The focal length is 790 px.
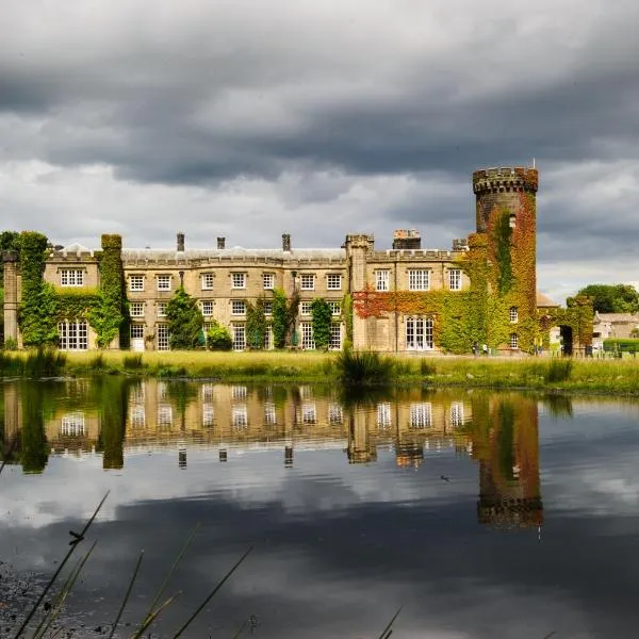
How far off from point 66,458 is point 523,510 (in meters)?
9.73

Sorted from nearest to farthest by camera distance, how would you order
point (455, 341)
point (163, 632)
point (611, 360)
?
1. point (163, 632)
2. point (611, 360)
3. point (455, 341)

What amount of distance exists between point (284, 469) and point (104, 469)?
143 inches

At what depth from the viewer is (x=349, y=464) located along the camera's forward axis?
1641cm

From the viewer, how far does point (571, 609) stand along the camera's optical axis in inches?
325

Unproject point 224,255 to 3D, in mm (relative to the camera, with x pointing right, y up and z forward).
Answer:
(-7074, 4782, 58531)

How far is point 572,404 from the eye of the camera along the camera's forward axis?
2655 centimetres

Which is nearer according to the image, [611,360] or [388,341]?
[611,360]

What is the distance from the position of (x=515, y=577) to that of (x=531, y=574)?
25 centimetres

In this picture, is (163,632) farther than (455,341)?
No

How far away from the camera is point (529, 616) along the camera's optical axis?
809 cm

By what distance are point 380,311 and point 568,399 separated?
27689mm

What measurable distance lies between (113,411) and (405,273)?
33.2m

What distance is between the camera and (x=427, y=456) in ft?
56.4

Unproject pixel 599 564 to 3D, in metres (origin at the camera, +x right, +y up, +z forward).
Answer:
(3.43, -3.01, 9.67)

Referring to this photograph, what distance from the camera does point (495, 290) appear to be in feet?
176

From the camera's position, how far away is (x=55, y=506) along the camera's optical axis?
1257cm

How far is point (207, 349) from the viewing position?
2228 inches

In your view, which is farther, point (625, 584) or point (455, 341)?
point (455, 341)

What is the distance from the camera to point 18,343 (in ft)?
185

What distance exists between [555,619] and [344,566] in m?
2.62

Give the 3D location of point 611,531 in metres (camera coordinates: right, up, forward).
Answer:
(4.15, -3.01, 11.19)

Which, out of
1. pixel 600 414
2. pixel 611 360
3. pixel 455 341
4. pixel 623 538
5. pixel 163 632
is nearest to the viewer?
pixel 163 632
